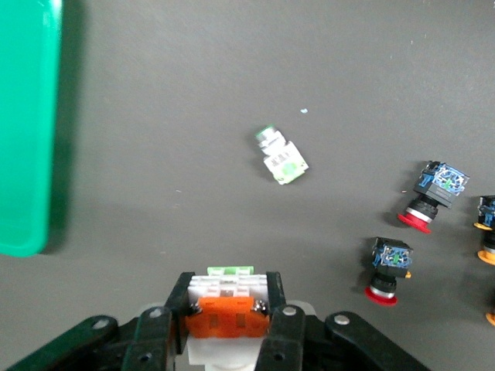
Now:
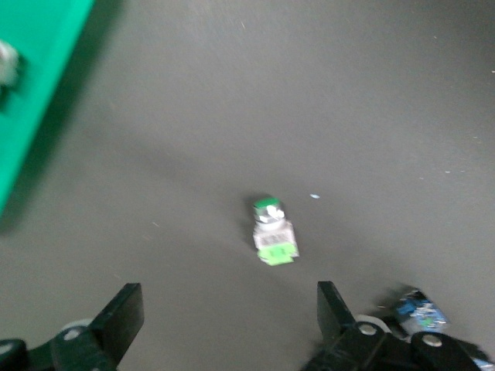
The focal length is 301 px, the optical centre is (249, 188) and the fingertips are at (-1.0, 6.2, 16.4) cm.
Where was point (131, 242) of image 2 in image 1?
[164, 215]
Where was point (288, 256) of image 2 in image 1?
[300, 169]
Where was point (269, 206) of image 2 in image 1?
[266, 130]
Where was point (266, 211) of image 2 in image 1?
[265, 136]
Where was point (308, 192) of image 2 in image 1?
[298, 109]
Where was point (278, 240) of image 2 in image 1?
[286, 157]
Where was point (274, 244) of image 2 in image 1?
[283, 162]
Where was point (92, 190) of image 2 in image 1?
[114, 182]
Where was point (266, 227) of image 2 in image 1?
[271, 150]
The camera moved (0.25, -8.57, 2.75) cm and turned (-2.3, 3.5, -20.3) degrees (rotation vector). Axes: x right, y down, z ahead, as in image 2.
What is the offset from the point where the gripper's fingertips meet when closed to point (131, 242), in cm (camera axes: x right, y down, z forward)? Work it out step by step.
Same point in image 1: (164, 215)
Lens distortion: small
With the camera's turn undone = (164, 215) rotated by (2.3, -3.5, 20.3) degrees = (142, 169)
Shift in y = 169 − 242 = -73 px
Pixels from centre = 169 − 188 = -19 px
Depth = (focal length × move down − pixels from centre × move ahead) ÷ shift = (301 × (-8.57) − (-19) × 2.75) ÷ (-73) = (-2579.57 − (-52.25)) ÷ (-73) = -2527.32 ÷ (-73) = 34.6 cm
Right of the camera = (x − centre x) × depth ÷ focal length = (131 − 249) × 34.6 ÷ 301 = -13.6 cm
Down from the camera = (y − centre y) × depth ÷ focal length = (242 − 188) × 34.6 ÷ 301 = 6.2 cm
Offset = (right, down, depth) − fingertips = (-13.6, 6.2, 34.6) − (-1.0, 6.2, 16.4) = (-12.6, 0.0, 18.2) cm
Is that point where the fingertips would close? no
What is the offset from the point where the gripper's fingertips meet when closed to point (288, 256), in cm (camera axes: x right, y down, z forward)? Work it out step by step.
Same point in image 1: (300, 169)
Lens distortion: small
With the camera's turn undone = (300, 169) rotated by (2.3, -3.5, 20.3) degrees = (287, 173)
Shift in y = 173 − 256 = -83 px
Pixels from centre = 173 − 188 = -15 px
Depth = (focal length × move down − pixels from centre × move ahead) ÷ shift = (301 × (-8.57) − (-15) × 2.75) ÷ (-83) = (-2579.57 − (-41.25)) ÷ (-83) = -2538.32 ÷ (-83) = 30.6 cm
Right of the camera = (x − centre x) × depth ÷ focal length = (288 − 249) × 30.6 ÷ 301 = 4.0 cm
Down from the camera = (y − centre y) × depth ÷ focal length = (256 − 188) × 30.6 ÷ 301 = 6.9 cm
Offset = (right, down, depth) − fingertips = (4.0, 6.9, 30.6) − (-1.0, 6.2, 16.4) = (5.0, 0.7, 14.2) cm
Is that point where the fingertips would close? no
